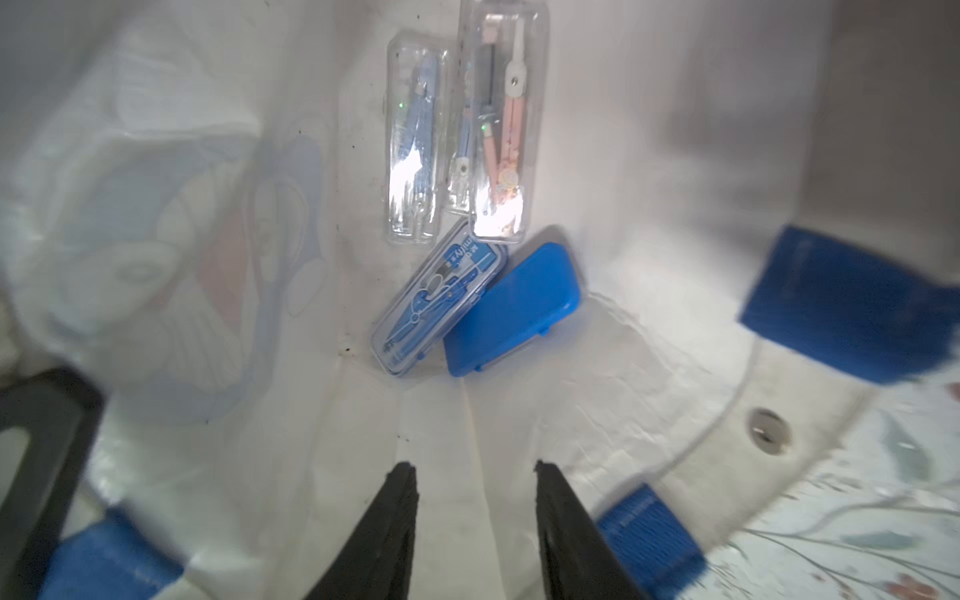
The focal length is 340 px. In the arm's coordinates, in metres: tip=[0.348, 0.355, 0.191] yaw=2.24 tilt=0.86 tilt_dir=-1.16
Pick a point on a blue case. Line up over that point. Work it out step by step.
Blue case: at (535, 296)
Spot straight below the gripper: (686, 335)
Error right in the picture ≈ -0.085 m
Error up in the picture ≈ 0.012 m
Picture right, in the arm's axes = (cos(yaw), sin(yaw)) = (cos(2.24), sin(2.24)) = (-0.620, 0.784)
Picture up, in the arm's axes = (-sin(yaw), cos(yaw)) = (-0.784, -0.620)
Move = error right × picture right + error up × picture up = -0.085 × (-0.620, 0.784) + 0.012 × (-0.784, -0.620) = (0.043, -0.074) m
Target = tip + move = (0.348, 0.355) + (0.043, -0.074) = (0.391, 0.281) m
Length of the move = √(0.043² + (-0.074)²) = 0.086 m
Lined up already (within 0.02 m)? 0.086 ≥ 0.02, so no
